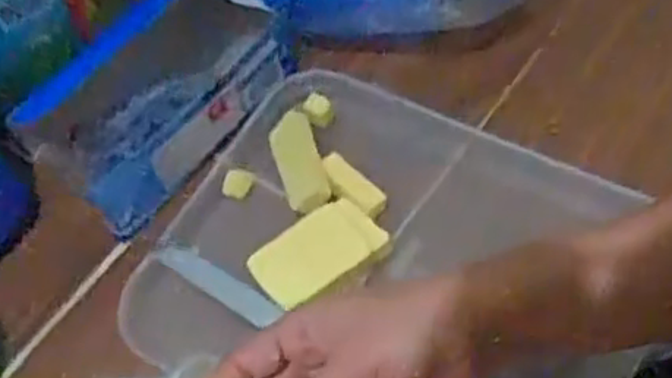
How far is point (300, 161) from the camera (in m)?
0.575
